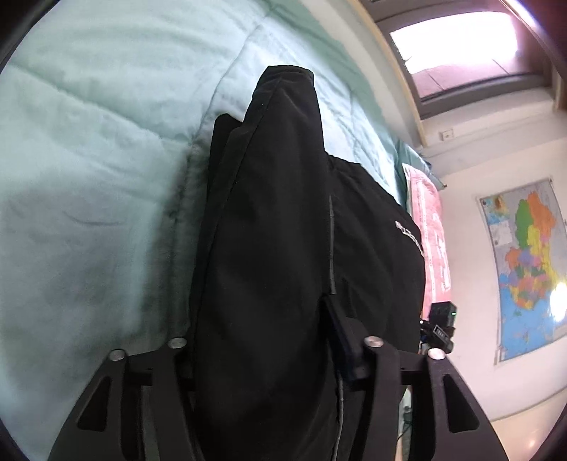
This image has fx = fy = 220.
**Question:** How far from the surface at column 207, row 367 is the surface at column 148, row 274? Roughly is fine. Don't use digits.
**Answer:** Two inches.

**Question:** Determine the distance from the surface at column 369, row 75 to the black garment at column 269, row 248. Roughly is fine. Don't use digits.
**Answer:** Thirty-one inches.

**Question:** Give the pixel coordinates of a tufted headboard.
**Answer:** No tufted headboard visible.

